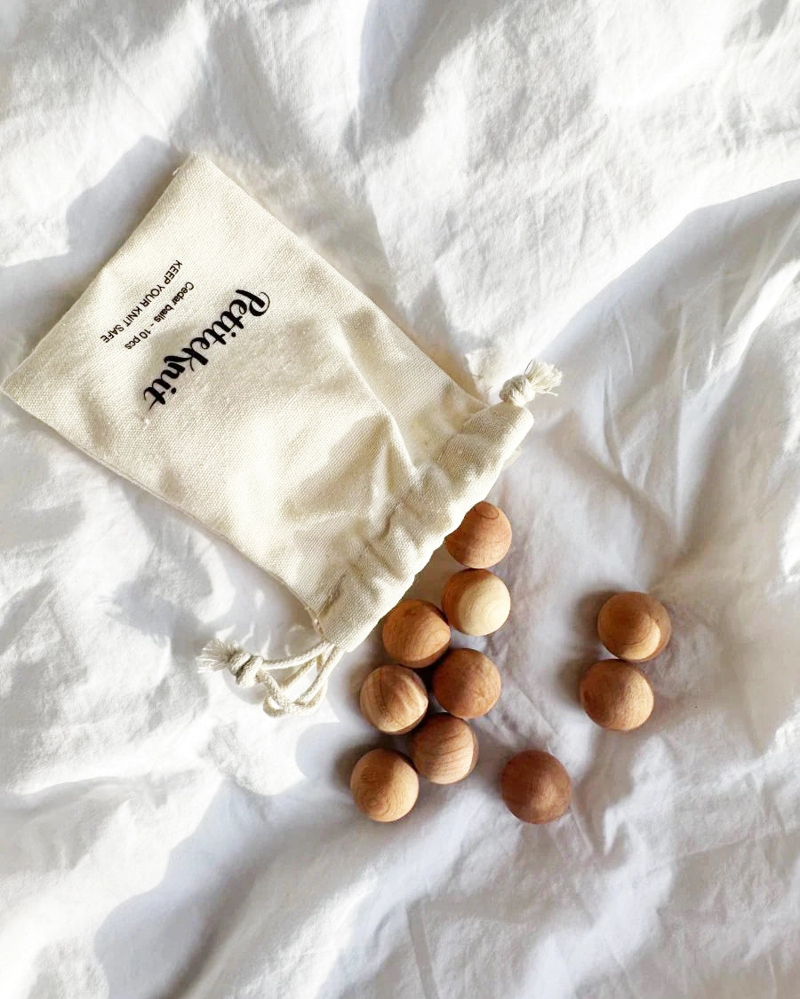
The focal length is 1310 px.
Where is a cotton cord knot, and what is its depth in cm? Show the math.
Position in the image: (274, 686)
Edge pixels: (198, 661), (327, 682)
Size in pixels = sqrt((327 - 198)**2 + (682 - 661)**2) = 131 px
Actual size ~ 3.8 cm
Depth = focal length * actual size / size in pixels = 1310 * 3.8 / 131 = 38.0 cm
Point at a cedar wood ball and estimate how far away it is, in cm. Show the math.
Position in the image: (384, 785)
Edge pixels: (371, 749), (396, 820)
Size in pixels = sqrt((396 - 371)**2 + (820 - 749)**2) = 75 px
Actual size ~ 2.3 cm
Depth = focal length * actual size / size in pixels = 1310 * 2.3 / 75 = 40.2 cm
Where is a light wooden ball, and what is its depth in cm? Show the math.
Position in the image: (634, 626)
Edge pixels: (599, 614), (668, 640)
Size in pixels = sqrt((668 - 599)**2 + (640 - 614)**2) = 74 px
Actual size ~ 2.2 cm
Depth = focal length * actual size / size in pixels = 1310 * 2.2 / 74 = 38.9 cm
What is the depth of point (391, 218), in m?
0.38
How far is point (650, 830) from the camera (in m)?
0.40
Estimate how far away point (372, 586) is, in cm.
36.9
